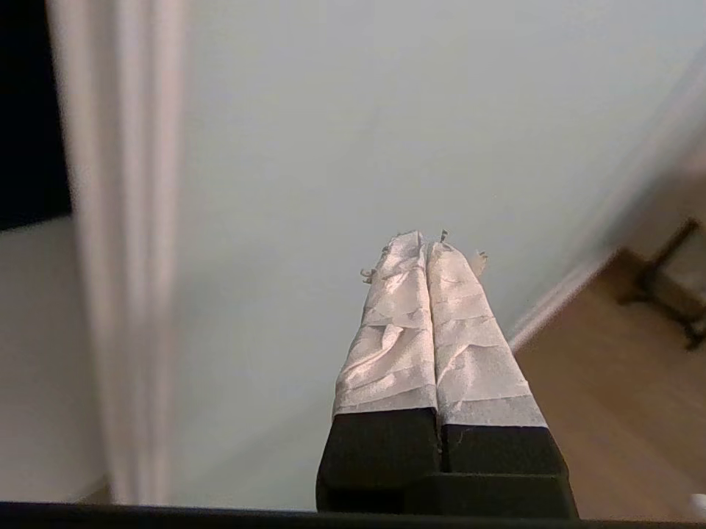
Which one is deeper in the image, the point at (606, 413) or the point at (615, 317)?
point at (615, 317)
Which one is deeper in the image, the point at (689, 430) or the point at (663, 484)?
point at (689, 430)
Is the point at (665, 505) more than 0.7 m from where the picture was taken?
yes
